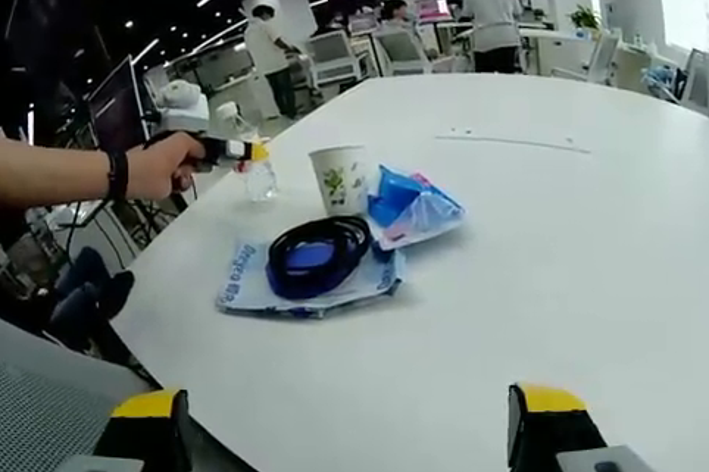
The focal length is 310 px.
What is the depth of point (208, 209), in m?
0.556
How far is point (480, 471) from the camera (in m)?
0.155
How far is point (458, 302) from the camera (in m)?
0.261
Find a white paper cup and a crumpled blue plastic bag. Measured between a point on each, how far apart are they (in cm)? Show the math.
White paper cup: pixel (340, 178), depth ≈ 34.2 cm
Crumpled blue plastic bag: pixel (417, 203), depth ≈ 28.9 cm
Offset across the image ≈ 8.2 cm
Depth offset = 34.2 - 28.9 = 5.3 cm
Distance = √(offset across the image² + depth offset²) = √(8.2² + 5.3²) = 9.8 cm
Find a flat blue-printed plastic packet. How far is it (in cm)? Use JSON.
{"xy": [255, 283], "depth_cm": 34.7}
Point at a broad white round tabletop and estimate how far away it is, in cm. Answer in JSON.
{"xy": [575, 252], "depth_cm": 25.5}
